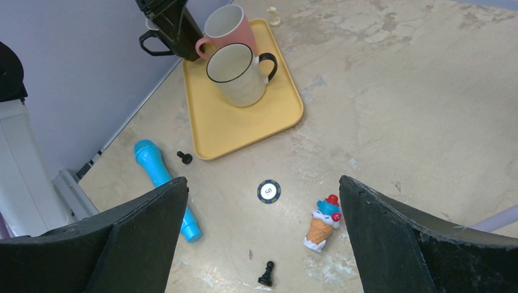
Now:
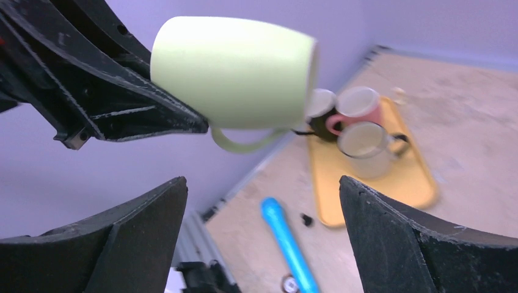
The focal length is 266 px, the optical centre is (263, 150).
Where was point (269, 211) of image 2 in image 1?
[144, 155]
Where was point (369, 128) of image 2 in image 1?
[237, 50]
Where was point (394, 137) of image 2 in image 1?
[261, 57]
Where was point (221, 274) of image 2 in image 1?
hidden
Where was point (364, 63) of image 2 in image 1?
out of view
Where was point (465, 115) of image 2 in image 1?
[331, 32]
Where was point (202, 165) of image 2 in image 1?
[57, 114]
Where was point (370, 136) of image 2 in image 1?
[241, 60]
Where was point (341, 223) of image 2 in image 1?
[219, 154]
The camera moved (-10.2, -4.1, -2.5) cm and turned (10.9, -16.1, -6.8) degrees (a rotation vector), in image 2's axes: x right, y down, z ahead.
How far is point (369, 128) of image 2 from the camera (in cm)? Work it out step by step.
Match in image 1: (237, 50)
Lens distortion: small
Corrected for the turn = (237, 50) rotated by (-10.9, 16.1, 6.8) degrees = (321, 106)
Parallax in x = 321 - 369 = -48 px
Pixels from centre = 321 - 263 = 58 px
Depth = (focal length * move right - pixels from centre * move ahead) / parallax = (266 * (-10.2) - 58 * (-2.5)) / (-48) = (-2713.2 - (-145)) / (-48) = -2568.2 / (-48) = 53.5 cm
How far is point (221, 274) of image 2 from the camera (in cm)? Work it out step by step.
Match in image 1: hidden, so can't triangulate
Depth by eye ~ 56.3 cm
